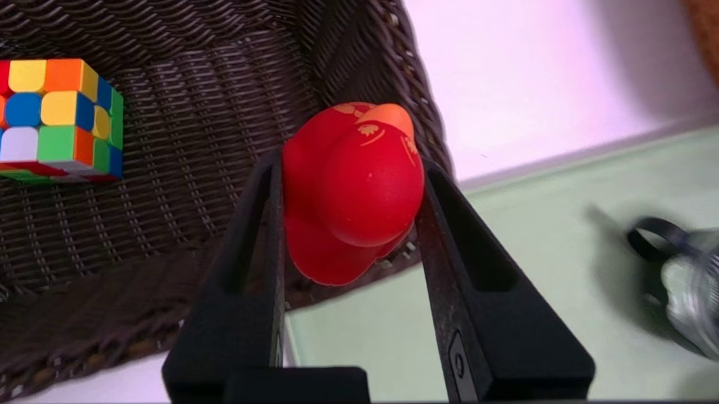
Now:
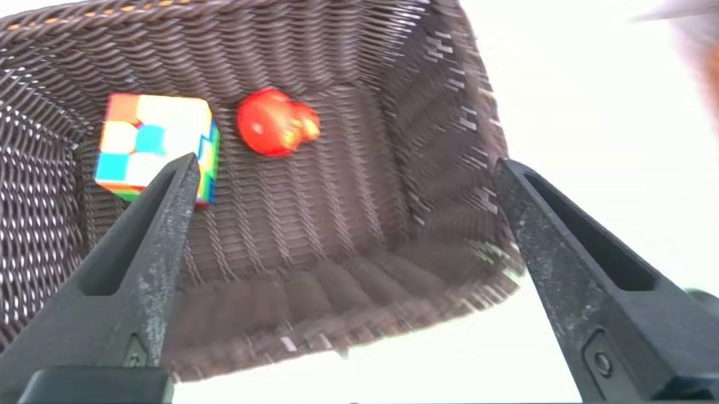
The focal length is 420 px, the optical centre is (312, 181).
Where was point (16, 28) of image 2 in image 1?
out of view
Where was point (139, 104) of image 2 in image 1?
[9, 71]
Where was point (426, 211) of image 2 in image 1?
hidden
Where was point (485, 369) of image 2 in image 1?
hidden
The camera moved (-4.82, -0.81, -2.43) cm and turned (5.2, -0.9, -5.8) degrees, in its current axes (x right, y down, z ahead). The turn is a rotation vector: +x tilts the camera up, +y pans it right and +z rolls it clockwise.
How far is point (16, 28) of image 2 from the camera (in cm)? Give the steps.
Match in image 1: out of view, so can't triangulate
Depth ~ 21.7 cm
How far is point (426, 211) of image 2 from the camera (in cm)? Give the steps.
Match in image 1: hidden, so can't triangulate
Depth ~ 28.2 cm
